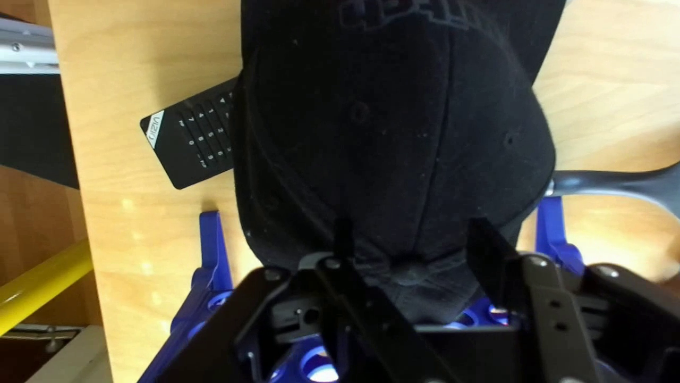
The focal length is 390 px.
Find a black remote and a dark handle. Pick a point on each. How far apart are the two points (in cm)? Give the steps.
Black remote: at (194, 132), depth: about 26.9 cm
Dark handle: at (611, 182), depth: about 26.6 cm
Gap across the image: about 28.8 cm
Depth gap = 26.9 - 26.6 = 0.3 cm
Distance = sqrt(gap across the image^2 + depth gap^2) = sqrt(28.8^2 + 0.3^2) = 28.8 cm
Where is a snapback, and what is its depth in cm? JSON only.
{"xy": [404, 132], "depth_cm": 15.7}
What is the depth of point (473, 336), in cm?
9.4
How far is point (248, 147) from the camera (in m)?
0.179
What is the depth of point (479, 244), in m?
0.154
